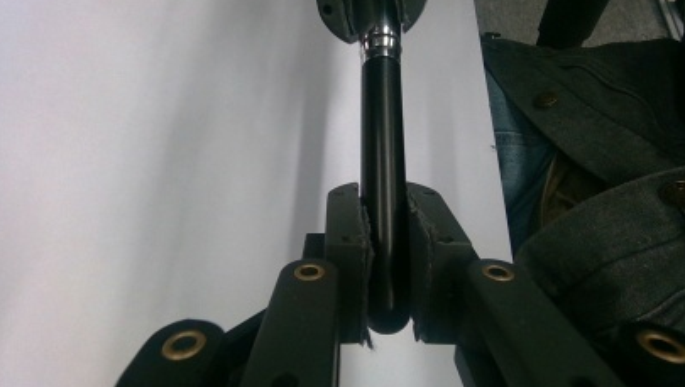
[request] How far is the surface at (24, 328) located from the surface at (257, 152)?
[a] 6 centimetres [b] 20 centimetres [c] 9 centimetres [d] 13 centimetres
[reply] d
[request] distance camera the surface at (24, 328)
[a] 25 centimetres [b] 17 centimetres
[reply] b
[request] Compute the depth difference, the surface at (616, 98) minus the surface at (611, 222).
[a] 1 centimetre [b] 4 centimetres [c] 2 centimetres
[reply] b
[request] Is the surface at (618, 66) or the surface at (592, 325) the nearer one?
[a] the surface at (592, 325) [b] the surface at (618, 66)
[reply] a
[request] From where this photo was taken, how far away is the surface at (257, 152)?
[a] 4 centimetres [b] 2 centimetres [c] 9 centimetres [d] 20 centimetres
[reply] d
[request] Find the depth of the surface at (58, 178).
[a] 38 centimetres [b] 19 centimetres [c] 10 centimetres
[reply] b
